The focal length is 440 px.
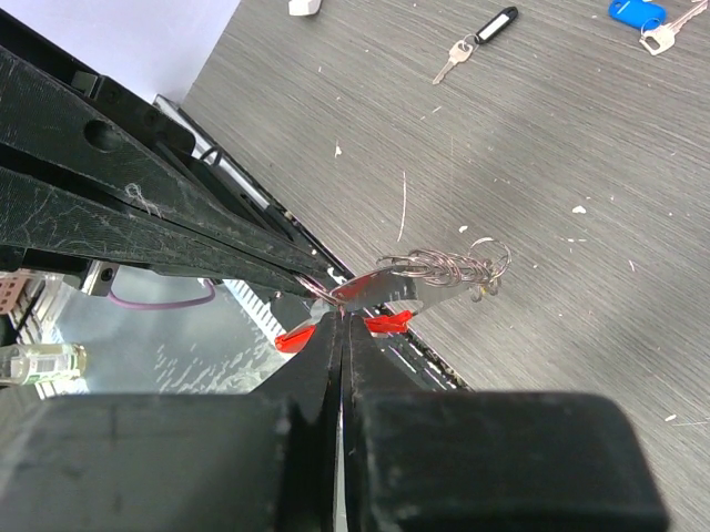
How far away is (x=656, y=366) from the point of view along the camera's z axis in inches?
13.71

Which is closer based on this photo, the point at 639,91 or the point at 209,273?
the point at 209,273

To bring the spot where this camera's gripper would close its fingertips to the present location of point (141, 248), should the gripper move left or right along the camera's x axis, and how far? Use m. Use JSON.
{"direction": "left", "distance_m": 0.060}

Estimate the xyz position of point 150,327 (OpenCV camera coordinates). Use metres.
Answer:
(-0.309, 0.088, 0.675)

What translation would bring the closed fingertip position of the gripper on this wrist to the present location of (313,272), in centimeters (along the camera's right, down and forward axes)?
(-1.0, -1.7, 0.5)

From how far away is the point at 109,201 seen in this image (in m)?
0.125

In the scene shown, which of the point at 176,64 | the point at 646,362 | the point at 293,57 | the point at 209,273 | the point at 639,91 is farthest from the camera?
the point at 176,64

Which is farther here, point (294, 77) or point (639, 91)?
point (294, 77)

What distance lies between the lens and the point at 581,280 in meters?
0.383

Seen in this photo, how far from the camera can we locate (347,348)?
108mm

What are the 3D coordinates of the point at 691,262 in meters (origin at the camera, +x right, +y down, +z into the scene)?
(0.274, -0.007, 0.344)

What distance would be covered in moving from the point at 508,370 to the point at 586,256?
0.407 feet

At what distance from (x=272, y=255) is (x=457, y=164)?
0.354m

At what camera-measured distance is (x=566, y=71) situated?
41.0 cm

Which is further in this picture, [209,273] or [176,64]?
[176,64]

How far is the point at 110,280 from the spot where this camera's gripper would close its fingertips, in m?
0.104

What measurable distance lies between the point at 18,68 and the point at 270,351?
46.8cm

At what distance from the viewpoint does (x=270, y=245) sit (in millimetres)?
145

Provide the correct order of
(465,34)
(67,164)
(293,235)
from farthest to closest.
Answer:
(293,235) → (465,34) → (67,164)

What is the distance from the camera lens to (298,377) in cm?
8.9

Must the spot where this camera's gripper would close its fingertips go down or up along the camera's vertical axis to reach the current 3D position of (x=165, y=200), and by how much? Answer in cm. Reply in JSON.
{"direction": "up", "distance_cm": 3.9}

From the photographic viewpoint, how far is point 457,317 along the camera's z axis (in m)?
0.435

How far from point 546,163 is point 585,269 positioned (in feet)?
0.350

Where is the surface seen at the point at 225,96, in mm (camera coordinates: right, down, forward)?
(-186, -264, 655)

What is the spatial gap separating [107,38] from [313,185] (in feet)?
1.300

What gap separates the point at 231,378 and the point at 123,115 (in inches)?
18.66

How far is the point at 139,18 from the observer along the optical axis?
2.095 feet
